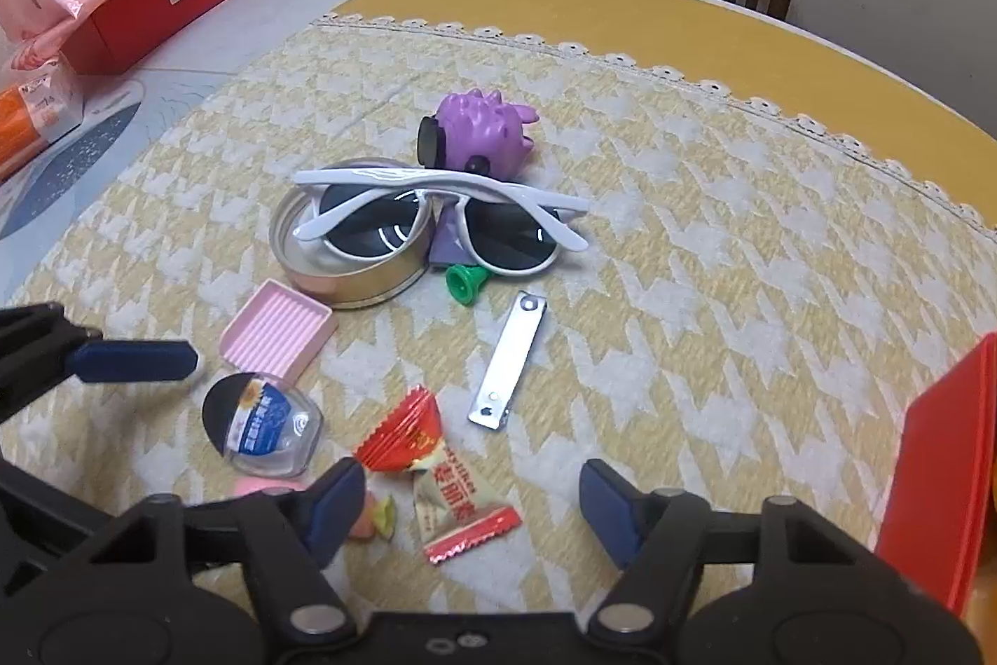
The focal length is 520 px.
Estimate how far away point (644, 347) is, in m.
0.205
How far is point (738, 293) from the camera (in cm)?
21.4
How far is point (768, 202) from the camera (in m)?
0.241
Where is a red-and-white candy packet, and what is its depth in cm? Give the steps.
Position in the image: (459, 512)
Edge pixels: (387, 416), (479, 544)
Span in the image = sqrt((479 - 387)**2 + (544 - 416)**2) = 158 px
Real span ~ 5.4 cm
Depth = focal length * real span / span in the image = 520 * 5.4 / 158 = 17.8 cm
